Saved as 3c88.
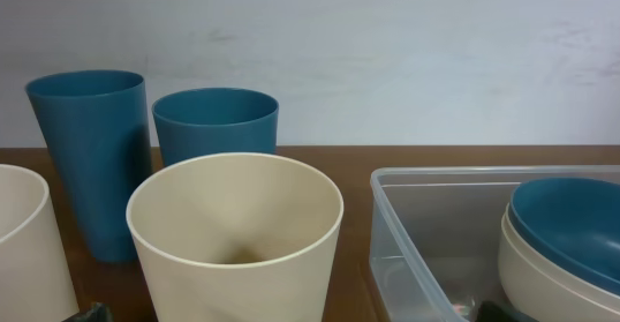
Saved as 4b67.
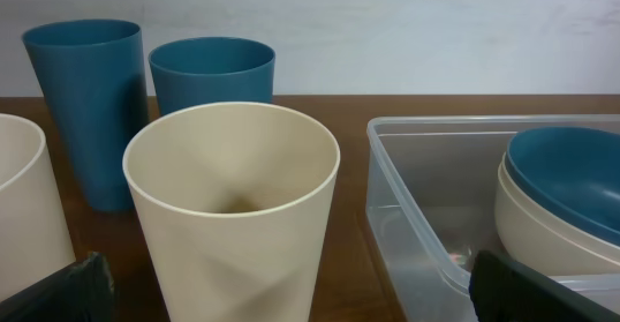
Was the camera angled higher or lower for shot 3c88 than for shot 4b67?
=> higher
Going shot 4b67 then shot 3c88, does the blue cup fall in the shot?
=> yes
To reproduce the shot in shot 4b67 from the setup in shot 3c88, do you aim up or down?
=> down
